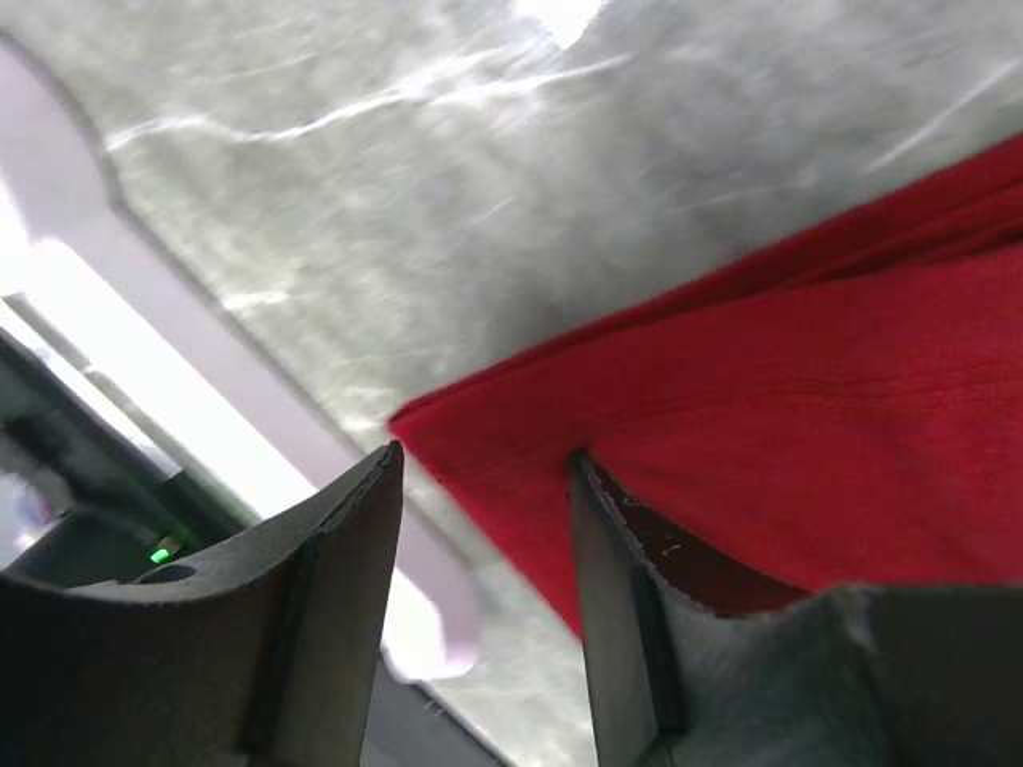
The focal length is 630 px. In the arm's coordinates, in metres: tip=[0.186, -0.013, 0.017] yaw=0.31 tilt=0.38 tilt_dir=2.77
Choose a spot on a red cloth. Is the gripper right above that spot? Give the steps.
Red cloth: pixel (811, 406)
Going straight down, the gripper lands at: (495, 440)
Error right in the picture ~ 0.066 m
Error up in the picture ~ 0.027 m
Picture right, in the arm's axes = (cos(yaw), sin(yaw)) = (cos(0.31), sin(0.31)) = (0.952, 0.305)
Picture up, in the arm's axes = (-sin(yaw), cos(yaw)) = (-0.305, 0.952)
Move = error right * picture right + error up * picture up = 0.066 * (0.952, 0.305) + 0.027 * (-0.305, 0.952) = (0.055, 0.046) m
New position = tip + move = (0.186, -0.013) + (0.055, 0.046) = (0.241, 0.033) m
Length of the move = sqrt(0.055**2 + 0.046**2) = 0.072 m
Lined up (within 0.02 m)? 0.072 >= 0.02, so no
